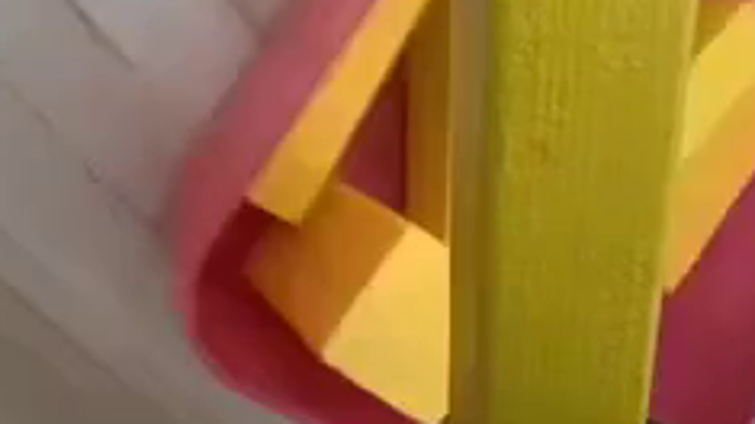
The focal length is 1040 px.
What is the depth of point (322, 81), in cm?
18.7
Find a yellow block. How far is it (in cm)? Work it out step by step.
Pixel: (345, 268)
Endpoints: (329, 363), (414, 227)
Size in pixels = sqrt((414 - 329)**2 + (363 - 227)**2) = 160 px
Physical size ~ 2.9 cm
Depth = focal length * physical size / size in pixels = 1040 * 2.9 / 160 = 18.9 cm
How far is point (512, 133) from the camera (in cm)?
7.3
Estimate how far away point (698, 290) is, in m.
0.259
